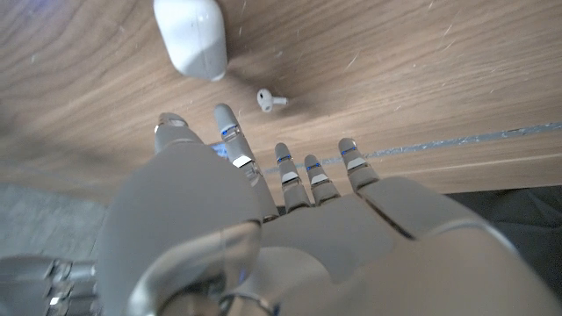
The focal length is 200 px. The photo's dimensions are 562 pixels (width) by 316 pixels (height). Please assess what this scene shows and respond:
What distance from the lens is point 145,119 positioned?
272 mm

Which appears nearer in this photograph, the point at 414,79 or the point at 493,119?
the point at 414,79

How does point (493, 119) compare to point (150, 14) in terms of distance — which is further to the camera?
point (493, 119)

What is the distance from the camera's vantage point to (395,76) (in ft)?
0.60

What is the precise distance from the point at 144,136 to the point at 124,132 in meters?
0.03

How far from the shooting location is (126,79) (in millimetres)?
206

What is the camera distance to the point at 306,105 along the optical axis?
226 millimetres

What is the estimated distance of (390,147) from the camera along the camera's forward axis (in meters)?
0.30

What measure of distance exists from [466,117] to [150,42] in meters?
0.34

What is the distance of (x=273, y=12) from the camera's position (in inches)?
5.50

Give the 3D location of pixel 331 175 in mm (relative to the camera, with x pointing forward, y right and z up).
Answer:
(425, 119, -26)

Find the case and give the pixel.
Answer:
[190, 37]

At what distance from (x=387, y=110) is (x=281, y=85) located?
4.98 inches

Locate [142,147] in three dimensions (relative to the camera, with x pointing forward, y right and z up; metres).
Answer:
(0.350, -0.240, 0.026)

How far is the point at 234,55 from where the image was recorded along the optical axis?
0.567ft

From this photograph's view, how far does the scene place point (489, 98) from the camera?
0.20m

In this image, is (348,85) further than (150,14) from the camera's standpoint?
Yes

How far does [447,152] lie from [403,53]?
0.23 m
